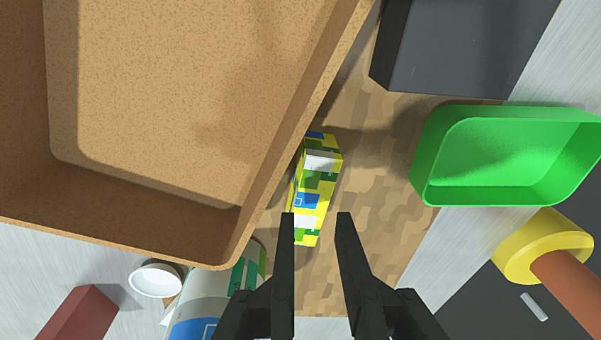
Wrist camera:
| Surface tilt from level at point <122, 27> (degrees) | 0° |
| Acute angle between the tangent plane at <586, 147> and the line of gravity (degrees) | 0° |
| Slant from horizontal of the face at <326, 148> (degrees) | 90° |
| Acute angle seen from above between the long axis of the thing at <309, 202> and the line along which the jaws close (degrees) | 80° |
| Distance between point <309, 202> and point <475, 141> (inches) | 6 inches |
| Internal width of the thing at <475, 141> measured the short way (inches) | 3 inches |
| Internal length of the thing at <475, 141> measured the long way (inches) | 5 inches |
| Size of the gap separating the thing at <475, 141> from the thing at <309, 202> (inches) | 3 inches |
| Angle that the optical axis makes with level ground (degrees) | 57° |
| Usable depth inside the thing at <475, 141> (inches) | 1 inch |
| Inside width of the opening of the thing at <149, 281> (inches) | 2 inches |
